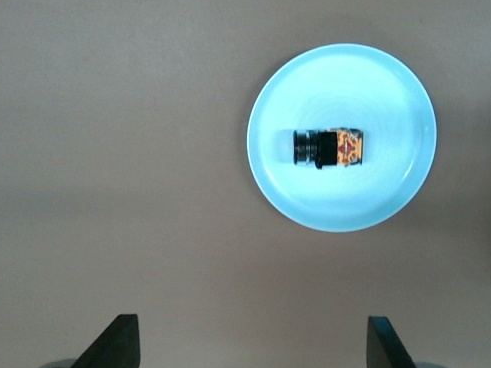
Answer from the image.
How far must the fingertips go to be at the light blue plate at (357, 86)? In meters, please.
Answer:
0.284 metres
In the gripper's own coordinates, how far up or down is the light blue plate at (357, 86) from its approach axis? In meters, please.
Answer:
0.144 metres up
